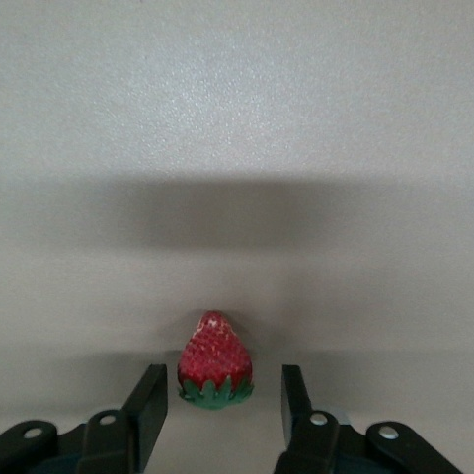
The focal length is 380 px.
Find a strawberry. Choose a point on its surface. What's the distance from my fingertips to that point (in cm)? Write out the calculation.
Where the fingertips would meet: at (223, 385), depth ≈ 16.4 cm
Strawberry: at (214, 365), depth ≈ 13.6 cm
Forward = object depth − fingertip depth = 13.6 − 16.4 = -2.8 cm
Right of the fingertips ≈ -0.1 cm
Down from the fingertips ≈ -1.8 cm
Straight-line distance = √(forward² + right² + down²) = √((-2.8)² + (-0.1)² + (-1.8)²) = 3.3 cm
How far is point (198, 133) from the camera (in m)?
0.146
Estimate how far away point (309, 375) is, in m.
0.168
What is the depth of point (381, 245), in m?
0.156
